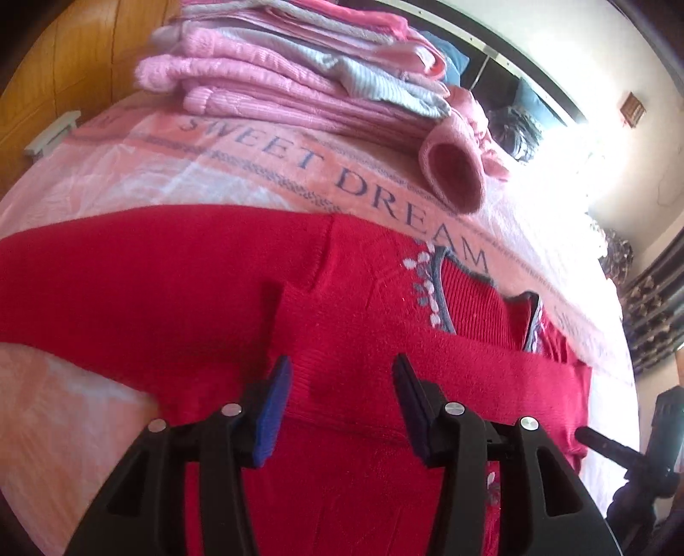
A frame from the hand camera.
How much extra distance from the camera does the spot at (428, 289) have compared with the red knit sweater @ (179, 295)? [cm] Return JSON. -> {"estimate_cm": 8.5}
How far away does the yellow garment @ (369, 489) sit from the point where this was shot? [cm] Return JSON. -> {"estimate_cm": null}
